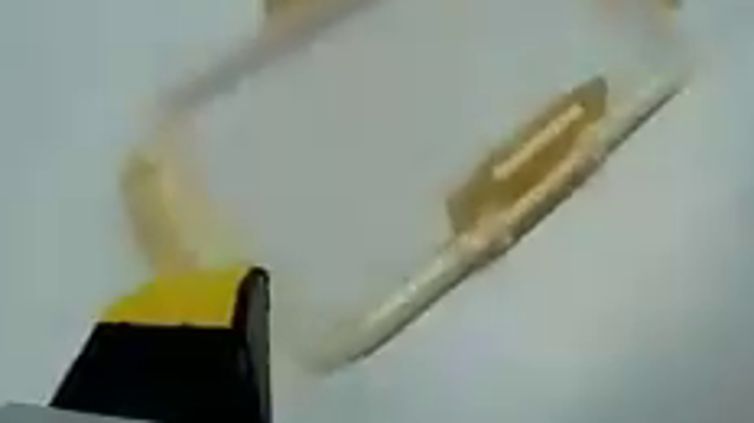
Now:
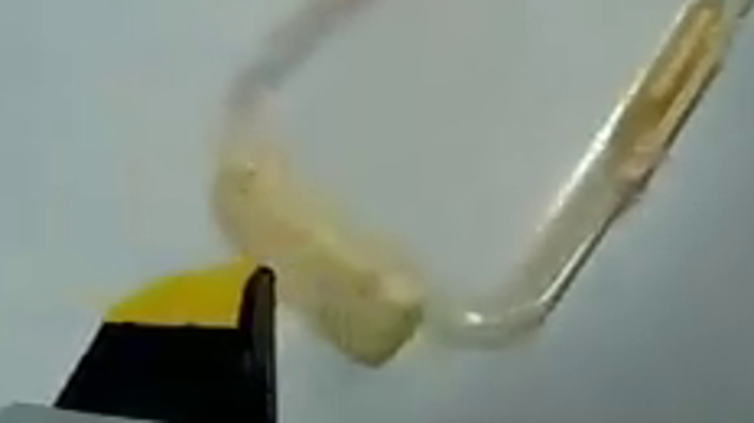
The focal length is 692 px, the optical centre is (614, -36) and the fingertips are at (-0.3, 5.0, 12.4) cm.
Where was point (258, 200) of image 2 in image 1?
[155, 197]
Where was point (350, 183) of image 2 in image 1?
[237, 200]
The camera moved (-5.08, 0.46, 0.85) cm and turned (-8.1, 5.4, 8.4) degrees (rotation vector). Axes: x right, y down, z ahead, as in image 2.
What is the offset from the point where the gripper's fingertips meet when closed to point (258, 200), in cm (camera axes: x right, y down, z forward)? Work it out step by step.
Same point in image 1: (155, 197)
Lens distortion: too large to triangulate
Estimated depth ≈ 15.0 cm
Right of the camera ≈ -8.9 cm
Down from the camera ≈ 5.9 cm
From the fingertips = (right, down, depth) - fingertips = (-8.9, 5.9, 15.0) - (-0.3, 5.0, 12.4) = (-8.6, 0.9, 2.6) cm
Would the fingertips close on that exact spot? no
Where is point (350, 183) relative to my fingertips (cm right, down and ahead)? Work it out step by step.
Same point in image 1: (237, 200)
Lens distortion: too large to triangulate
Estimated depth ≈ 17.0 cm
Right of the camera ≈ -7.1 cm
Down from the camera ≈ 5.9 cm
From the fingertips = (right, down, depth) - fingertips = (-7.1, 5.9, 17.0) - (-0.3, 5.0, 12.4) = (-6.8, 0.9, 4.6) cm
Would the fingertips close on that exact spot? no
